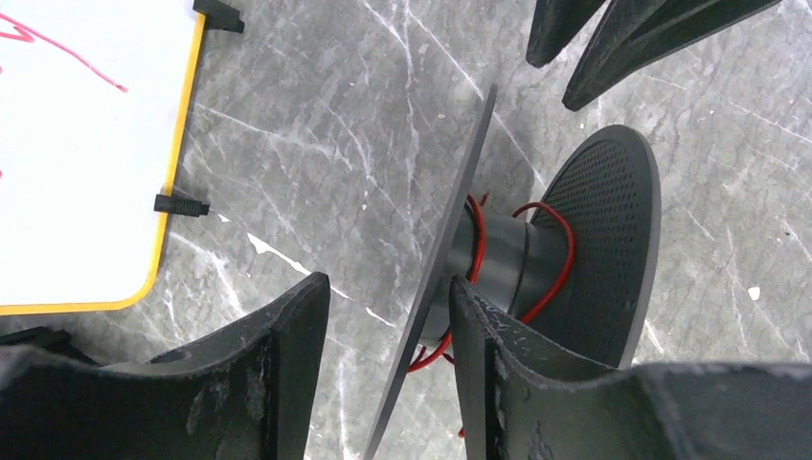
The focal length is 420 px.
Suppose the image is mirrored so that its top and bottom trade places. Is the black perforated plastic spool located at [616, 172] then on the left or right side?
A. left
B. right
B. right
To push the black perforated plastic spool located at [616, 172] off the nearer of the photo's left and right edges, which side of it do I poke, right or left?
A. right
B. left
B. left
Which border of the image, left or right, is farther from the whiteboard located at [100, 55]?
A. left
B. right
B. right
